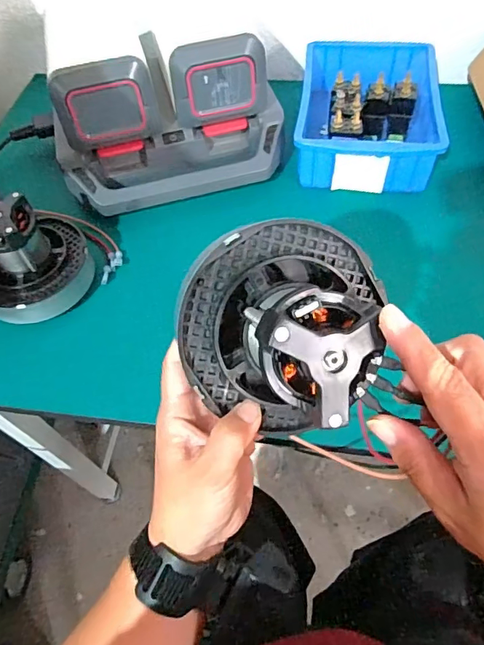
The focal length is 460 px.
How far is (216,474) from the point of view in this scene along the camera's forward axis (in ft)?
0.866

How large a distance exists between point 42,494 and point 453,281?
38.24 inches

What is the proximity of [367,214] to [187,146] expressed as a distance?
0.243 m

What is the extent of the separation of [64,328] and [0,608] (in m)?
0.664

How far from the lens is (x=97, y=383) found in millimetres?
662

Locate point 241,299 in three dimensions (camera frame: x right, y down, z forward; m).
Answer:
(0.000, -0.014, 0.274)

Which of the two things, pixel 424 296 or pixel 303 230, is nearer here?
pixel 303 230

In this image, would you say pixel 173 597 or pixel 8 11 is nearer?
pixel 173 597

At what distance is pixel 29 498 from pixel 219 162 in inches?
32.94

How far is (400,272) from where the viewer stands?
0.524 metres

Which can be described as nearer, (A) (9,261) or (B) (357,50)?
(A) (9,261)

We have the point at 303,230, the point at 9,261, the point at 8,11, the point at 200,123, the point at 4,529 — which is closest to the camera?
the point at 303,230

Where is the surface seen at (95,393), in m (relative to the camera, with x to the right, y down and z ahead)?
(-0.206, 0.100, 0.657)

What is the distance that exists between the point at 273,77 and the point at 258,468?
0.866 m

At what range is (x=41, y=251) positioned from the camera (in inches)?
19.56

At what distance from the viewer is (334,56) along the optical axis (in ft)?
2.210

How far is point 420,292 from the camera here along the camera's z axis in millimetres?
505

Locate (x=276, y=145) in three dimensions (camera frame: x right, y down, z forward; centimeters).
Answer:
(4.3, -22.2, 57.9)

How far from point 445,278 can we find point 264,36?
48.6cm

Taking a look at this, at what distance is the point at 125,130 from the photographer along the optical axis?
0.535 m

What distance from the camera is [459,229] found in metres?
0.552

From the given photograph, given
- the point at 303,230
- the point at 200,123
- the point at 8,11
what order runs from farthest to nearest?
the point at 8,11 > the point at 200,123 > the point at 303,230

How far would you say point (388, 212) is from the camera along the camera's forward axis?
577 millimetres
